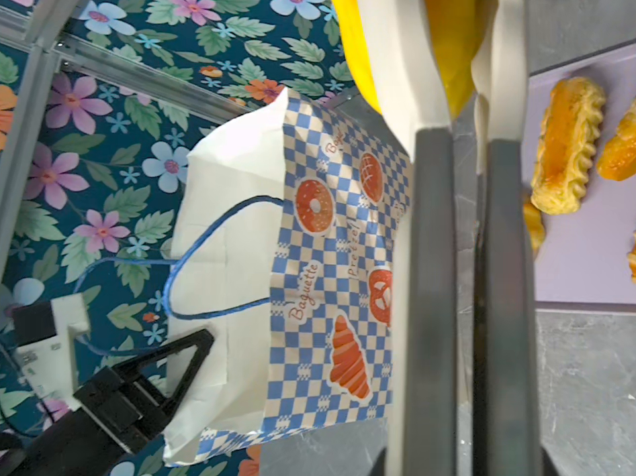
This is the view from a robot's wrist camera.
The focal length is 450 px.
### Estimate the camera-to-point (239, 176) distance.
53.3 centimetres

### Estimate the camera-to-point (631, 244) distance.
38.8 centimetres

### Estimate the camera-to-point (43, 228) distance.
84.3 centimetres

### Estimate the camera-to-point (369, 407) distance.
42.6 centimetres

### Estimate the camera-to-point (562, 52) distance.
48.6 centimetres

